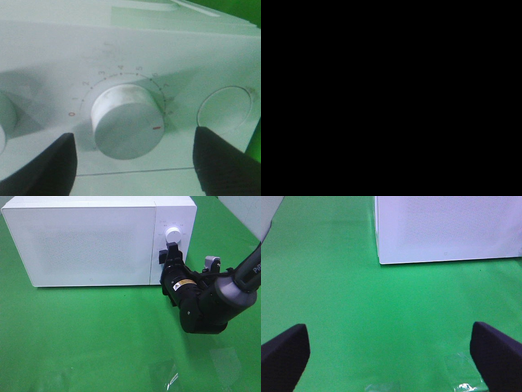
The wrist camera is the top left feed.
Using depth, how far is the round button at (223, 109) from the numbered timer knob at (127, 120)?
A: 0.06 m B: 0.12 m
A
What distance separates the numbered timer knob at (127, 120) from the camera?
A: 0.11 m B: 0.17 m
A
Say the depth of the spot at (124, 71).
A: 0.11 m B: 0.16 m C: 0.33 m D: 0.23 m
A
